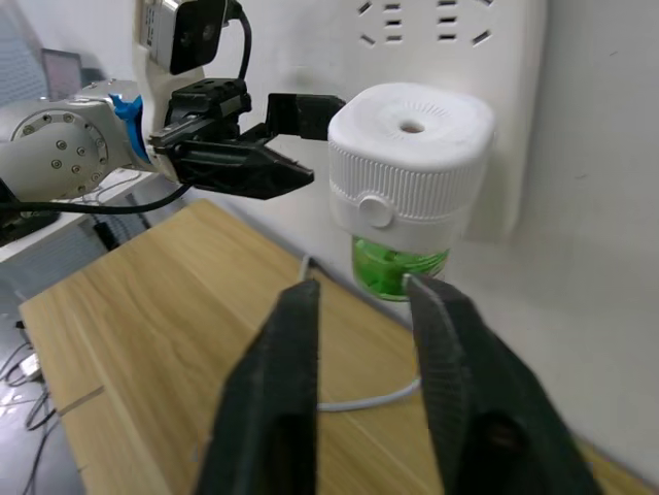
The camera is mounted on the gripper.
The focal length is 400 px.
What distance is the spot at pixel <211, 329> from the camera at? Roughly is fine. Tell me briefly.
Roughly 17 in.
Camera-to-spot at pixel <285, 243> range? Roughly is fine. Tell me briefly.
Estimated at 22 in.
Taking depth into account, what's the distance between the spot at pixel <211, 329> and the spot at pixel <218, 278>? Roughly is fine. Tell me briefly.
Somewhere around 3 in.
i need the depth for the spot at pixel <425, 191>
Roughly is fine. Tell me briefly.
6 in from the camera.
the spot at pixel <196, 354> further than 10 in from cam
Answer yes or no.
Yes.
